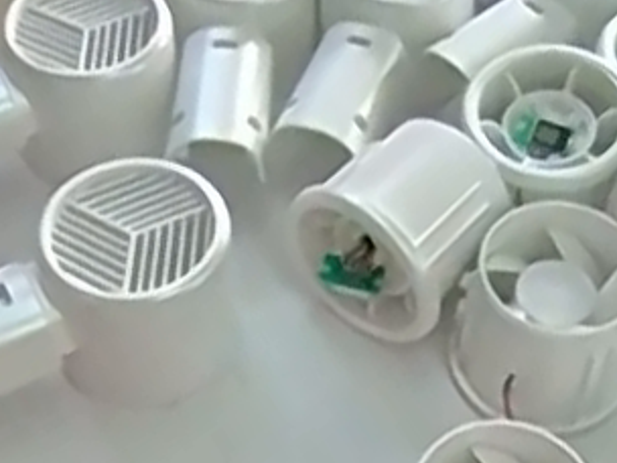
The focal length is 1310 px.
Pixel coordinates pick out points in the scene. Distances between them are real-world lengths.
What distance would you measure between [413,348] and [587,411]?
0.195 ft

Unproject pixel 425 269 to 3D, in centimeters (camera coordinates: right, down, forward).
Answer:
(3.6, 1.1, 39.9)

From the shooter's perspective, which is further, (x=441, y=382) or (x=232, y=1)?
(x=232, y=1)

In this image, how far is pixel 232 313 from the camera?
43.4cm

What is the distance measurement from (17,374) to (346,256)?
108 millimetres

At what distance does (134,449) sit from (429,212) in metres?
0.114

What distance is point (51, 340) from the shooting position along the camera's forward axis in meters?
0.393

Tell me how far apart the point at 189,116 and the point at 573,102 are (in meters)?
0.128

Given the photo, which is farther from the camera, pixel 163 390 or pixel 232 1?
pixel 232 1

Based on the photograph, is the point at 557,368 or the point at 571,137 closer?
the point at 557,368

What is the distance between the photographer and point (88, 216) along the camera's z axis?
400 millimetres

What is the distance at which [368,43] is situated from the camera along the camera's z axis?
0.458 m

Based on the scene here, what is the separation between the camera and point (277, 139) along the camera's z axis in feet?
1.452

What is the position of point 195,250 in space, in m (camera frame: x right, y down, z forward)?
(-0.033, 0.006, 0.391)

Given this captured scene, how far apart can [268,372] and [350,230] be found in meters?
0.052

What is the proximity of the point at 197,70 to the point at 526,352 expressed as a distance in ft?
0.494

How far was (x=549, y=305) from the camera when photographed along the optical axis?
1.284ft

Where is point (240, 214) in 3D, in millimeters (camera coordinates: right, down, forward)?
(-23, -6, 448)

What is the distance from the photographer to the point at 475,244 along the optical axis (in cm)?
40.2

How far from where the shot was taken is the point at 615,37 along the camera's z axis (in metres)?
0.451

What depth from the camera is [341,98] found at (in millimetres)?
451
